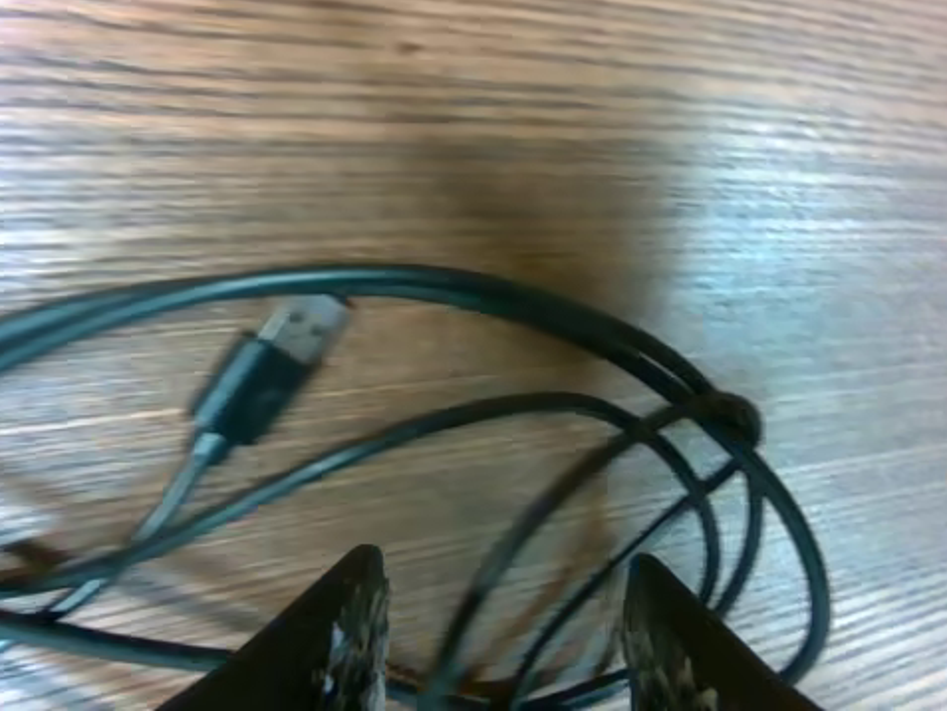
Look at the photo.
Operator: Is the gripper pointing at the USB plug tightly enough, meaning within 0.03 m? (yes/no)
Robot: No
Operator: In the approach direction, what's the distance between the fingertips and the USB plug? In m, please. Leave out the unit.
Robot: 0.032
